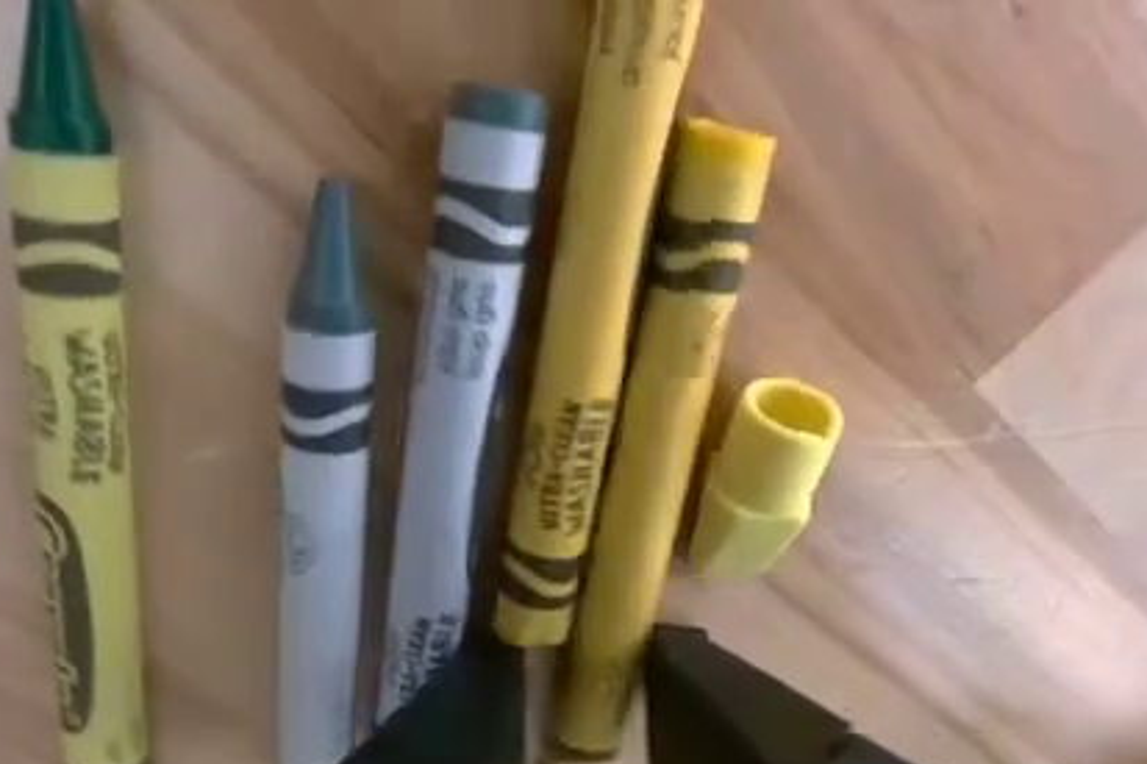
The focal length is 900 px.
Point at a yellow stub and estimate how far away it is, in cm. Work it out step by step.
Pixel: (762, 473)
Edge pixels: (726, 576), (800, 381)
Span in pixels = √((800 - 726)² + (576 - 381)²) = 209 px
Real span ≈ 2.2 cm
Depth = focal length × real span / span in pixels = 900 × 2.2 / 209 = 9.5 cm
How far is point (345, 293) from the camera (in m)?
0.08
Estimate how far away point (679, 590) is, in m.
0.10
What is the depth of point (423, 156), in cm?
8.1
